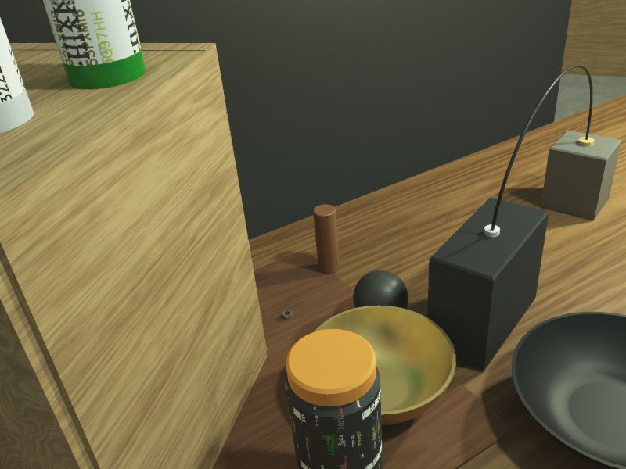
Could you work out the distance between the ball near (x=380, y=290) and the cylinder near (x=326, y=238)? Reply in plain English.
They're about 11.3cm apart.
For this image, determine the depth of the jar near (x=334, y=402). Reply in plain English.
I'd say 36.4cm.
distance from camera to the ball near (x=380, y=290)? Reply in plain English.
About 58.7cm.
